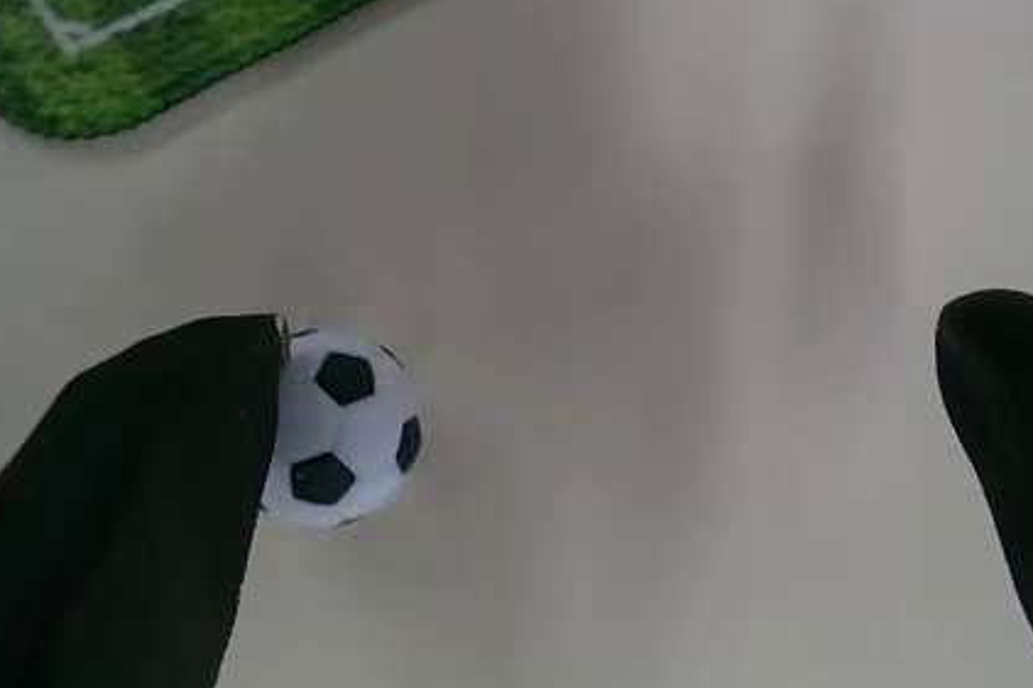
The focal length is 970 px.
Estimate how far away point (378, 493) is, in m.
0.10
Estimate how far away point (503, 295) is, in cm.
13.1
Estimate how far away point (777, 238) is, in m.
0.14
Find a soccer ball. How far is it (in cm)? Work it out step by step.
Pixel: (341, 427)
Opposite edges: (332, 528), (361, 341)
Span in the image = √((361 - 332)² + (528 - 341)²) = 189 px
Actual span ≈ 2.0 cm
Depth = focal length × actual span / span in the image = 970 × 2.0 / 189 = 10.3 cm
